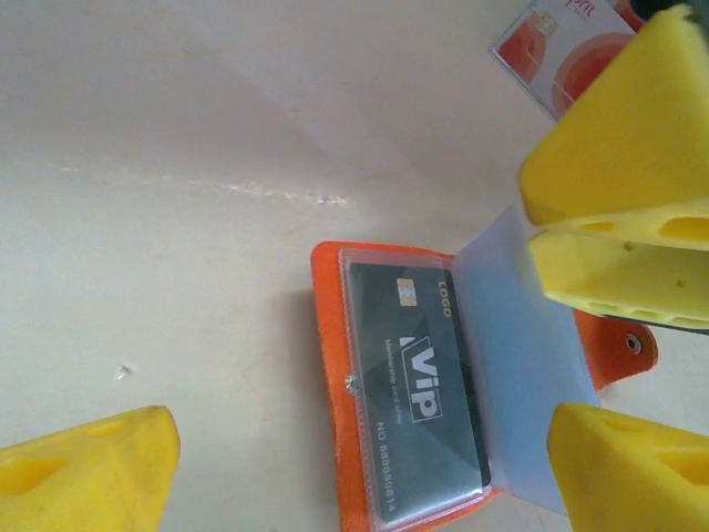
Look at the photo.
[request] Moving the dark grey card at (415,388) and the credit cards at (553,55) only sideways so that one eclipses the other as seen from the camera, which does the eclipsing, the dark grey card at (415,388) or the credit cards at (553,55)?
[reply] The dark grey card
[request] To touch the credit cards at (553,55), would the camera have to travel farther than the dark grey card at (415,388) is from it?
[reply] Yes
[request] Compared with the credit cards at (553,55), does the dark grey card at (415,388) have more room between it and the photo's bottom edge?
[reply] No
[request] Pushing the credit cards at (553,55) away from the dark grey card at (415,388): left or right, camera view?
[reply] Right
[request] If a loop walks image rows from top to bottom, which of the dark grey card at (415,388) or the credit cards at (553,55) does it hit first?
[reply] The credit cards
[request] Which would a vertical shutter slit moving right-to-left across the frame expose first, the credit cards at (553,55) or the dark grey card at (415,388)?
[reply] The credit cards
